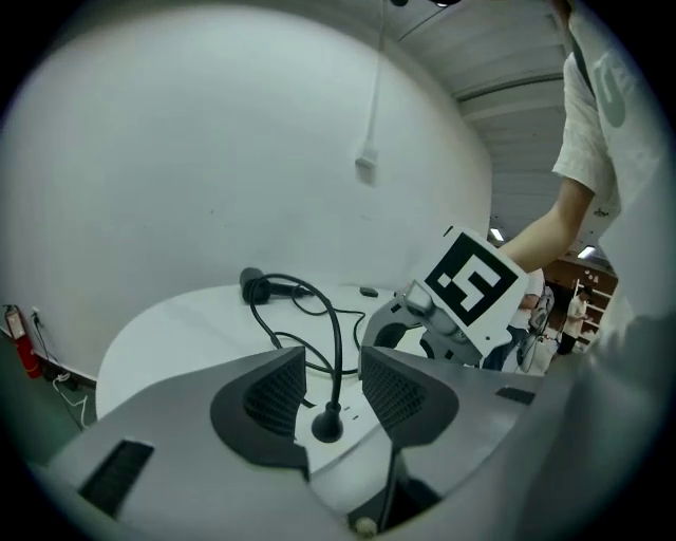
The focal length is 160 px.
Operator: Let me know the depth of the point at (231,182). No need to be exact. Tell me briefly.
Robot: The point at (231,182) is at a depth of 0.43 m.
Operator: Could you estimate how far the point at (323,393) is from the camera? No need to be exact. Use a full sentence.
Robot: The camera sees the point at (323,393) at a depth of 0.18 m.
Operator: Looking from the camera, how much further away is the point at (351,230) than the point at (415,304)? No need to be exact. Use a full sentence.
Robot: The depth gap between the point at (415,304) and the farther point at (351,230) is 0.54 m.
Operator: Along the viewing direction, how far away is the point at (397,216)? No need to be exact. Use a full sentence.
Robot: Looking through the camera, the point at (397,216) is about 0.77 m away.
Operator: How far does the camera sit from the point at (238,244)? No need to be exact. Use a full sentence.
Robot: The point at (238,244) has a depth from the camera of 0.48 m.
Operator: The point at (453,284) is how far from the camera? No need to be exact. Use a full sentence.
Robot: In this image, the depth of the point at (453,284) is roughly 0.10 m.
Operator: Let me check the distance from the point at (323,393) to the point at (351,230). No need to be exact. Use a full sentence.
Robot: The point at (351,230) lies at a distance from the point at (323,393) of about 0.59 m.
